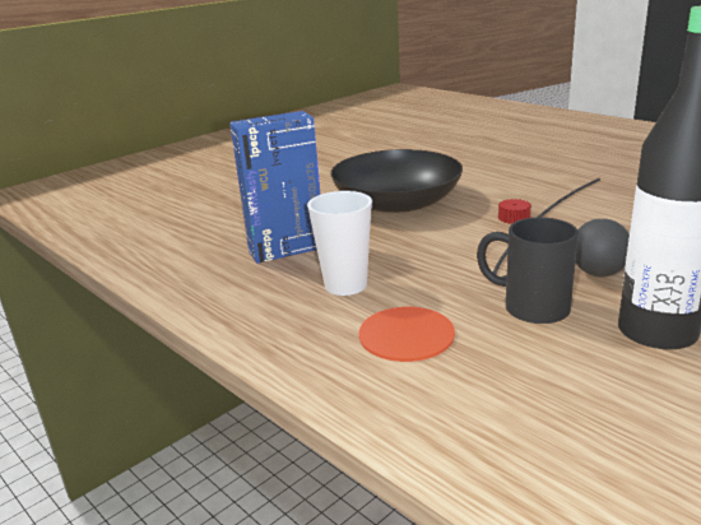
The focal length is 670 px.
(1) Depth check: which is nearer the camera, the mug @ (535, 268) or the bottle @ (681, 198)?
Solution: the bottle
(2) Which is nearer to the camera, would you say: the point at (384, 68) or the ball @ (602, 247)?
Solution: the ball @ (602, 247)
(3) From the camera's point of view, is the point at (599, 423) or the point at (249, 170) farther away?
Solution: the point at (249, 170)
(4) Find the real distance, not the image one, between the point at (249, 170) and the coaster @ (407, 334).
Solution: 28.2 cm
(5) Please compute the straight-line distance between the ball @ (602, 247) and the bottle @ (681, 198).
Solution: 16.6 cm
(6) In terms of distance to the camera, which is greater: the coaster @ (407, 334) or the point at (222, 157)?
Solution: the point at (222, 157)
